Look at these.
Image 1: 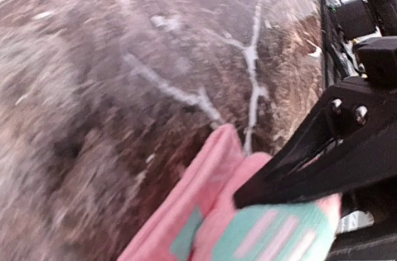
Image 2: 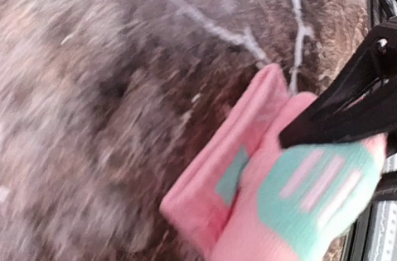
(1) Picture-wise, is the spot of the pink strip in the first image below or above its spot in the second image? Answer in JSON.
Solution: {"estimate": "below"}
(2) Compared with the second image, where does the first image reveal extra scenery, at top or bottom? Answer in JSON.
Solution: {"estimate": "top"}
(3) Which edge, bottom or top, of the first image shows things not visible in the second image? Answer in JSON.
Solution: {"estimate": "top"}
